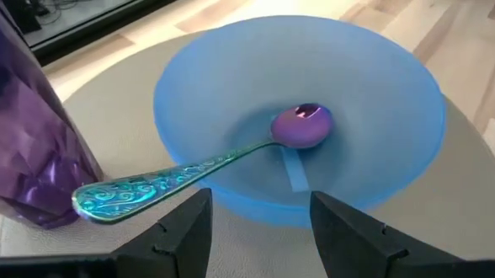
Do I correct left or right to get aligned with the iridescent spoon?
Left

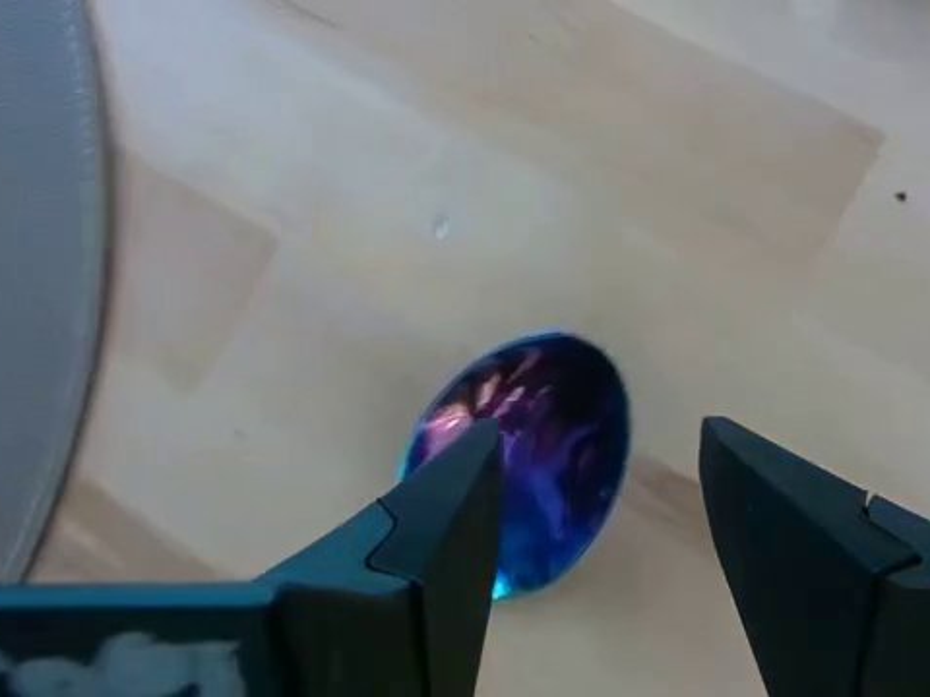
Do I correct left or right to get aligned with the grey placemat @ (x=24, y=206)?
Left

